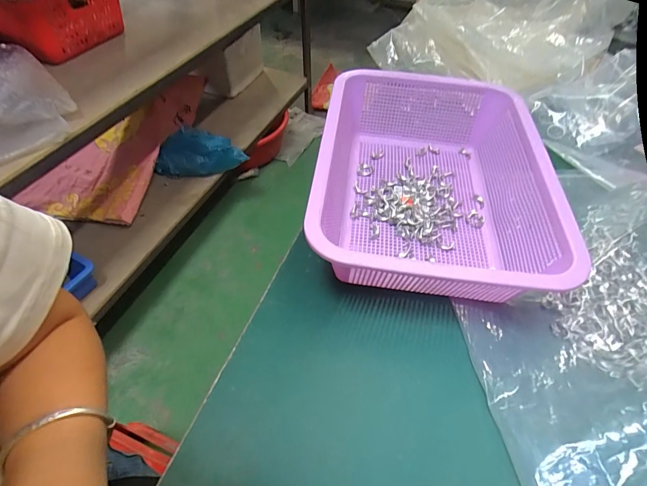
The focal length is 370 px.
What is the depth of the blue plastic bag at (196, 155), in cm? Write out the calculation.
Edge pixels: (157, 158), (248, 157)
Real size ≈ 29.0 cm
Apparent size = √((248 - 157)² + (158 - 157)²) = 91 px
Depth = focal length · real size / apparent size = 370 · 29.0 / 91 = 117.9 cm
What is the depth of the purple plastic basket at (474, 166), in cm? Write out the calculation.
Edge pixels: (304, 225), (579, 227)
Real size ≈ 28.6 cm
Apparent size = √((579 - 304)² + (227 - 225)²) = 275 px
Depth = focal length · real size / apparent size = 370 · 28.6 / 275 = 38.5 cm
